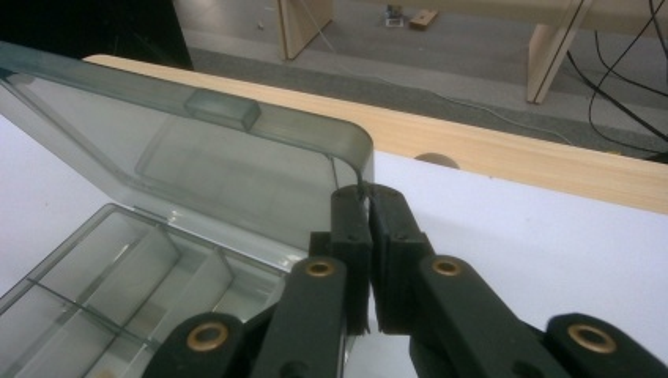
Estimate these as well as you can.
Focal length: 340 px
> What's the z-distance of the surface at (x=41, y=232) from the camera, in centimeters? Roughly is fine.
28 cm
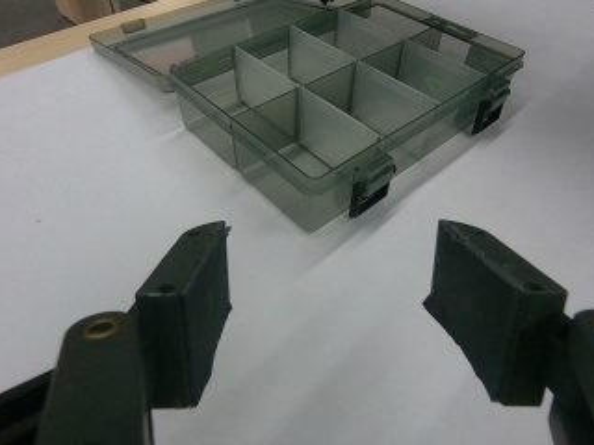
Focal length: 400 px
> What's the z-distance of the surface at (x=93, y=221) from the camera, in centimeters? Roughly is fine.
22 cm
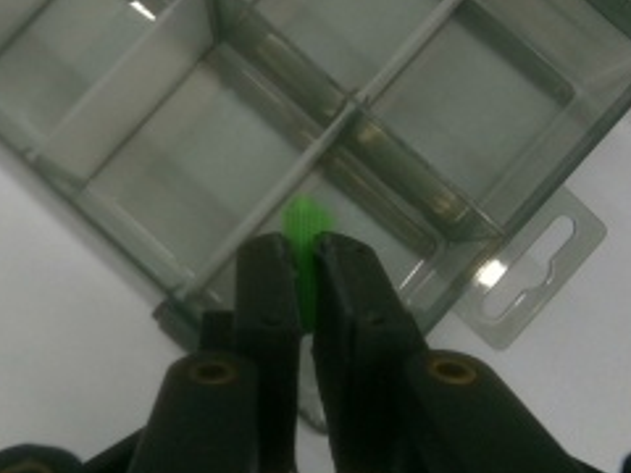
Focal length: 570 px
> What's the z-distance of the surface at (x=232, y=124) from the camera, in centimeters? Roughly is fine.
18 cm
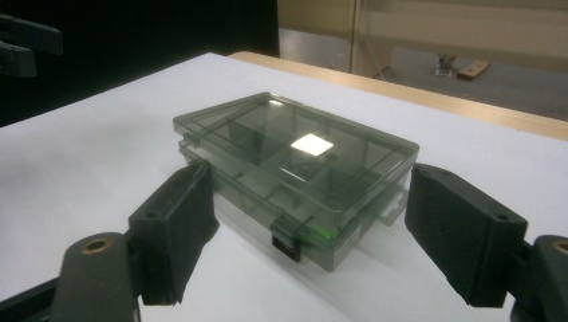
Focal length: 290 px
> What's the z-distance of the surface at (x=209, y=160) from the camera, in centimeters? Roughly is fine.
29 cm
